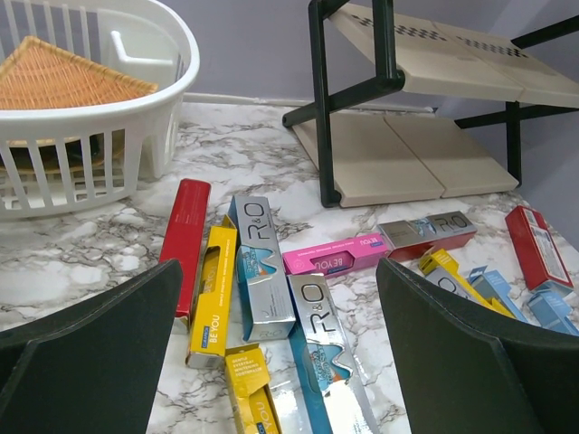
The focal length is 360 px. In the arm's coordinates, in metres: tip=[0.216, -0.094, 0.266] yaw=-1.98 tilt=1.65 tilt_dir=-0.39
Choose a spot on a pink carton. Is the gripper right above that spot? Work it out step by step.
Pink carton: at (338, 258)
Spot straight below the gripper: (210, 427)
Gap right in the picture ≈ 0.134 m
Gap up in the picture ≈ 0.203 m
Picture right, in the arm's axes = (cos(yaw), sin(yaw)) = (cos(-1.98), sin(-1.98)) = (-0.398, -0.917)
Picture up, in the arm's axes = (-sin(yaw), cos(yaw)) = (0.917, -0.398)
Move = gap right * picture right + gap up * picture up = 0.134 * (-0.398, -0.917) + 0.203 * (0.917, -0.398) = (0.133, -0.204) m
New position = tip + move = (0.216, -0.094) + (0.133, -0.204) = (0.349, -0.298) m
Length of the move = sqrt(0.133^2 + (-0.204)^2) = 0.244 m
Lined up (within 0.02 m)? 0.244 >= 0.02, so no
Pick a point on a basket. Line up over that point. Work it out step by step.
Basket: at (71, 158)
Spot straight below the gripper: (210, 427)
Gap right in the picture ≈ -0.193 m
Gap up in the picture ≈ 0.218 m
Picture right, in the arm's axes = (cos(yaw), sin(yaw)) = (cos(-1.98), sin(-1.98)) = (-0.398, -0.917)
Picture up, in the arm's axes = (-sin(yaw), cos(yaw)) = (0.917, -0.398)
Move = gap right * picture right + gap up * picture up = -0.193 * (-0.398, -0.917) + 0.218 * (0.917, -0.398) = (0.277, 0.090) m
New position = tip + move = (0.216, -0.094) + (0.277, 0.090) = (0.493, -0.004) m
Length of the move = sqrt(0.277^2 + 0.090^2) = 0.291 m
Lined up already (within 0.02 m)? 0.291 >= 0.02, so no
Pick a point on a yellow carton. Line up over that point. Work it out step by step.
Yellow carton: at (246, 370)
Spot straight below the gripper: (210, 427)
Gap right in the picture ≈ 0.024 m
Gap up in the picture ≈ 0.042 m
Picture right, in the arm's axes = (cos(yaw), sin(yaw)) = (cos(-1.98), sin(-1.98)) = (-0.398, -0.917)
Picture up, in the arm's axes = (-sin(yaw), cos(yaw)) = (0.917, -0.398)
Move = gap right * picture right + gap up * picture up = 0.024 * (-0.398, -0.917) + 0.042 * (0.917, -0.398) = (0.029, -0.039) m
New position = tip + move = (0.216, -0.094) + (0.029, -0.039) = (0.245, -0.133) m
Length of the move = sqrt(0.029^2 + (-0.039)^2) = 0.049 m
Lined up already (within 0.02 m)? 0.049 >= 0.02, so no
